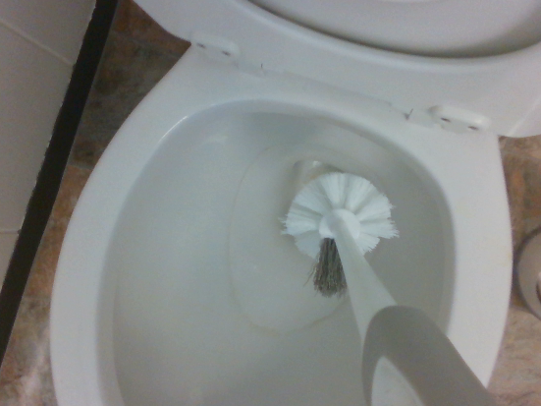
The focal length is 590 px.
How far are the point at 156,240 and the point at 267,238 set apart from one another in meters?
0.14

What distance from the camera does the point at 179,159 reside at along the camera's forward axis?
0.53 meters

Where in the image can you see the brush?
(340, 213)

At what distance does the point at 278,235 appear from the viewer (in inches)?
25.56

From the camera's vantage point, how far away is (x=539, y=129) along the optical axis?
38.0cm

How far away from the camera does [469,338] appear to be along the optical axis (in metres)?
0.45

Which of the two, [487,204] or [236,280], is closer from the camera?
[487,204]

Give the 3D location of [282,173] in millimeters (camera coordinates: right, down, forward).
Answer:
(13, -32, 635)

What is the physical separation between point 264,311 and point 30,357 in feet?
1.35

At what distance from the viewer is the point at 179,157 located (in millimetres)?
523

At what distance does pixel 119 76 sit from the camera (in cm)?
84.7

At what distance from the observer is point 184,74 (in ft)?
1.57

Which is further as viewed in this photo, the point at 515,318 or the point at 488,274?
the point at 515,318

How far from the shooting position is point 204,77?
1.565 ft

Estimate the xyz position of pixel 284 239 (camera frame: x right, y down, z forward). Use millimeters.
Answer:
(15, 40, 649)

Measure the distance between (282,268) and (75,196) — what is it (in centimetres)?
35.8

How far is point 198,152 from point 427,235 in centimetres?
21.5
